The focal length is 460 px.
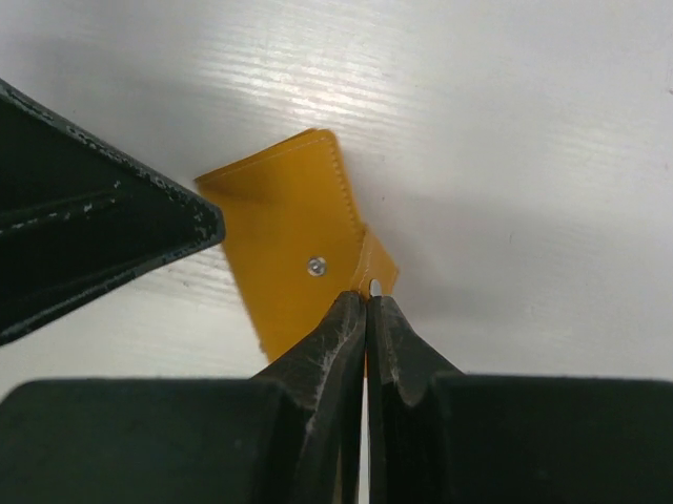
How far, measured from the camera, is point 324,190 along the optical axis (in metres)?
0.216

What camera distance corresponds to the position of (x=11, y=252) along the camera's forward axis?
116mm

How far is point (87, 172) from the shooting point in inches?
5.02

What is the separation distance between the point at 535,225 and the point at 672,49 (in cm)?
10.4

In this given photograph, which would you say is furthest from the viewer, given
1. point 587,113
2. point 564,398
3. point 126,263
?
point 587,113

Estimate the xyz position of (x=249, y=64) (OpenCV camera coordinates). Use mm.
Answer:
(-40, -88, 215)

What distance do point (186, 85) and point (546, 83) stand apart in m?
0.170

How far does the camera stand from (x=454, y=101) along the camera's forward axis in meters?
0.212

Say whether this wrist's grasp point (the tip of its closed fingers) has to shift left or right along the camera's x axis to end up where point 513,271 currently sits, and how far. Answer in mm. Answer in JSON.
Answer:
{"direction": "right", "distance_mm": 81}

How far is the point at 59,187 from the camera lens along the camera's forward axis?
123 millimetres

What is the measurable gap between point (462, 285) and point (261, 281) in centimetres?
10.1

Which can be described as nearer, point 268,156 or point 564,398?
point 564,398

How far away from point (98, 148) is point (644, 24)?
0.235m

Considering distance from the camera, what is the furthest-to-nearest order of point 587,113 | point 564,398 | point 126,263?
point 587,113 → point 126,263 → point 564,398

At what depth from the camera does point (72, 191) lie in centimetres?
12.6

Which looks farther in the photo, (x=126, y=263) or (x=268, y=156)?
(x=268, y=156)

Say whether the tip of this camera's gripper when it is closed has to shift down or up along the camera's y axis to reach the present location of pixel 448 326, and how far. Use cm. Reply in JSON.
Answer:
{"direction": "down", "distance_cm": 2.1}

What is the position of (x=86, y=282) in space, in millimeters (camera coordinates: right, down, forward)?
(-68, 9, 130)

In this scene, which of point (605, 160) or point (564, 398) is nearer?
point (564, 398)

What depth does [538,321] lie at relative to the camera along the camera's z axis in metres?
0.230

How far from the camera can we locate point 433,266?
0.746ft

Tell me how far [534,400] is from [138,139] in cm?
23.0

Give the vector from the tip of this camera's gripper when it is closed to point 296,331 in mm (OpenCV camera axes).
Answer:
(-29, 21, 74)

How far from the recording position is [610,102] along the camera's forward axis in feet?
0.679

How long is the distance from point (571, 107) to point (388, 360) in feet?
0.607

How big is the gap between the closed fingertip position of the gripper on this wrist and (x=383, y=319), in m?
0.035

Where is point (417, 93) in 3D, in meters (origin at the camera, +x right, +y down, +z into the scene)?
(0.039, -0.075, 0.212)
